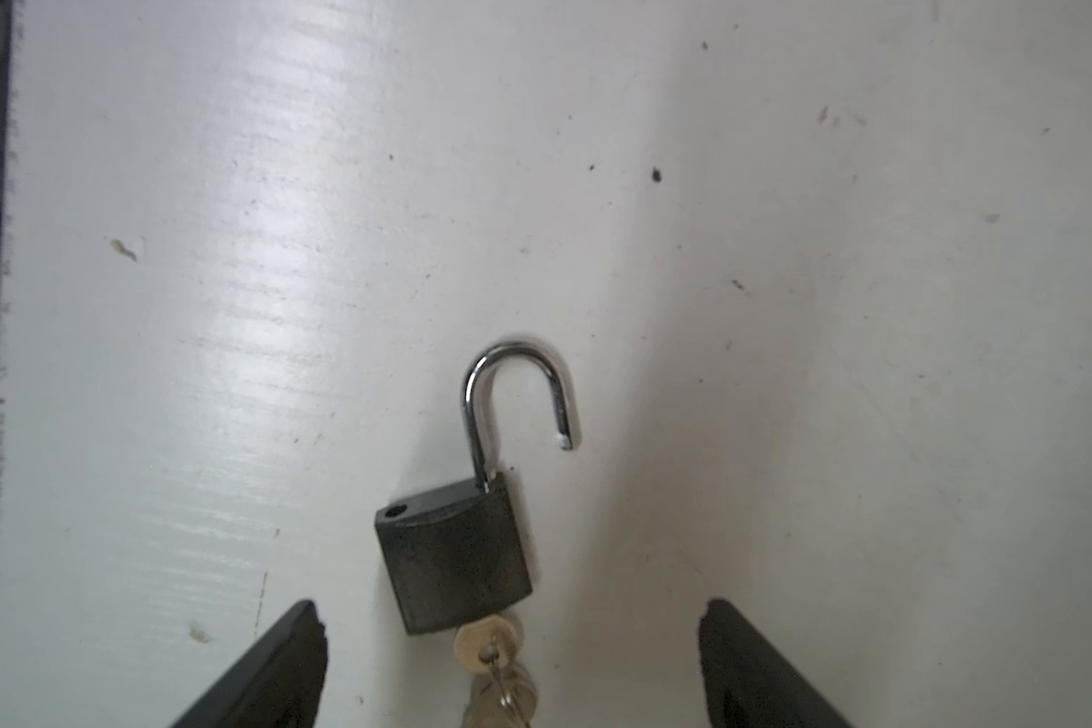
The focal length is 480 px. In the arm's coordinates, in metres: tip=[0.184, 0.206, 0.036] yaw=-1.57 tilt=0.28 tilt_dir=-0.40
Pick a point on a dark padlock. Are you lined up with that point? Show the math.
Dark padlock: pixel (446, 535)
Where the gripper would land: (499, 563)
Gap right in the image ≈ -0.012 m
Gap up in the image ≈ 0.008 m
Image right, in the arm's axes = (cos(yaw), sin(yaw)) = (cos(-1.57), sin(-1.57)) = (0.001, -1.000)
Image up, in the arm's axes = (-sin(yaw), cos(yaw)) = (1.000, 0.001)
Move = gap right × image right + gap up × image up = -0.012 × (0.001, -1.000) + 0.008 × (1.000, 0.001) = (0.008, 0.012) m
Goal = tip + move = (0.184, 0.206) + (0.008, 0.012) = (0.192, 0.218) m
Distance to move = √(0.008² + 0.012²) = 0.014 m
Lined up (within 0.02 m)? 0.014 < 0.02, so yes
